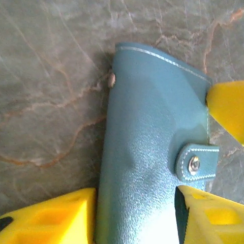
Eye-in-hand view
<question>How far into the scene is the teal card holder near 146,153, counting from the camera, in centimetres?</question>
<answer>Roughly 8.6 centimetres.</answer>
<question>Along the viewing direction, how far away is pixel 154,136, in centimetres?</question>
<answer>It's 8.8 centimetres away.</answer>
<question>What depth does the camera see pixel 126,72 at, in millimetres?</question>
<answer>About 81 millimetres.</answer>
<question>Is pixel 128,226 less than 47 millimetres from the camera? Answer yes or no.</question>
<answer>No.</answer>
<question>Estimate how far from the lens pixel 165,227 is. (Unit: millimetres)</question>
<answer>About 96 millimetres from the camera.</answer>
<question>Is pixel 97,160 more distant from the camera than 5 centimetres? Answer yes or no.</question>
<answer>Yes.</answer>
